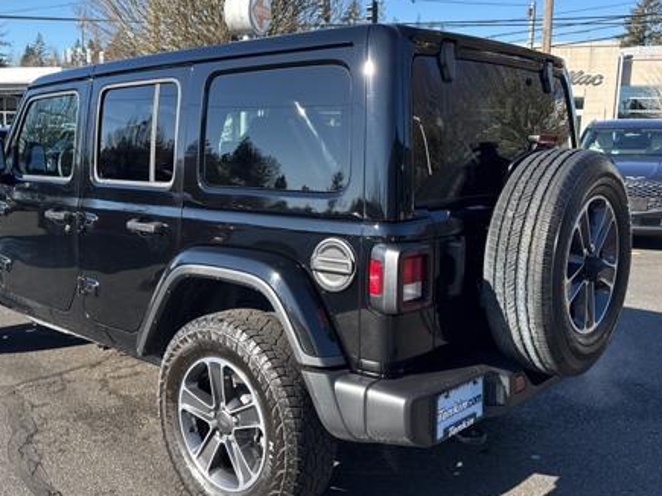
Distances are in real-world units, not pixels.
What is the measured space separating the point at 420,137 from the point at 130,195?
154 cm

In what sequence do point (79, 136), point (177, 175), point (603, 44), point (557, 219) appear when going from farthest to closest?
point (603, 44) > point (79, 136) > point (177, 175) > point (557, 219)

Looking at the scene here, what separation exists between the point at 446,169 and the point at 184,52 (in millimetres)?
1351

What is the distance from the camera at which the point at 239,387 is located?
3.07 meters

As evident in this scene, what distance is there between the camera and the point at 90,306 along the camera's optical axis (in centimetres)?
385

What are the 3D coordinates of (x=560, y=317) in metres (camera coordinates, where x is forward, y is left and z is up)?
(2.83, -0.87, -0.26)

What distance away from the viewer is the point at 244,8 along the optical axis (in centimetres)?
756

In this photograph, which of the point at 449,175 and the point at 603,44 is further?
the point at 603,44

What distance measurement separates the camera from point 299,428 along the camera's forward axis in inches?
108

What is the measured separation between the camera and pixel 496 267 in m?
2.85

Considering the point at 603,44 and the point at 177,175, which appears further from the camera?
the point at 603,44

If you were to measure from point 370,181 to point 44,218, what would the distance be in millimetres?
2320

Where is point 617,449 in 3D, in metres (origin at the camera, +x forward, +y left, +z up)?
(3.87, -1.47, -1.04)

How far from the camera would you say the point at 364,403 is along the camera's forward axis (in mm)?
2606

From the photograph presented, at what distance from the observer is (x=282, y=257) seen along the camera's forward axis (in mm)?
2852

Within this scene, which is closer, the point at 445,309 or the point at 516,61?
the point at 445,309

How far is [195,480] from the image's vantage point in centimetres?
312

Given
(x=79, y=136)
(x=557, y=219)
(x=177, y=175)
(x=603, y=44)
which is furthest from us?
(x=603, y=44)

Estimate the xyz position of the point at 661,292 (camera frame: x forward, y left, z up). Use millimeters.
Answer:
(7498, -3292, -446)

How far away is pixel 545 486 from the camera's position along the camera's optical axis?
11.4ft

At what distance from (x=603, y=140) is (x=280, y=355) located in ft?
31.2

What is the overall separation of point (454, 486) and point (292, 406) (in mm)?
1138

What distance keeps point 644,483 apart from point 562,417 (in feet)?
2.56
